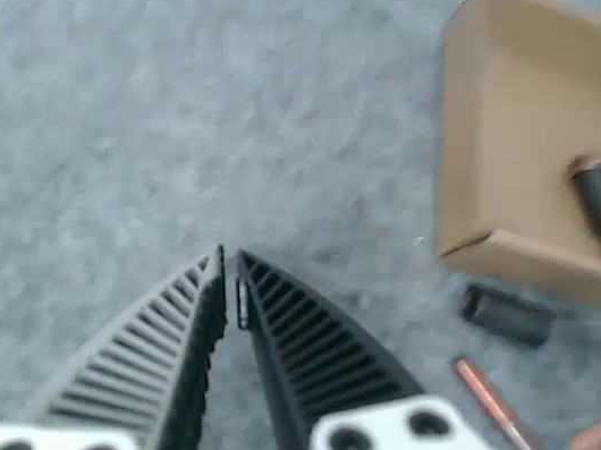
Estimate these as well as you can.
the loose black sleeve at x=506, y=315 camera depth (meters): 0.21
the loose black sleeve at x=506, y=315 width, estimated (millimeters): 19
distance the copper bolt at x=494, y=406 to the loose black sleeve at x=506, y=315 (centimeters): 4
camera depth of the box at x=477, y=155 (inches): 9
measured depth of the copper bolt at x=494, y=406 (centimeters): 20
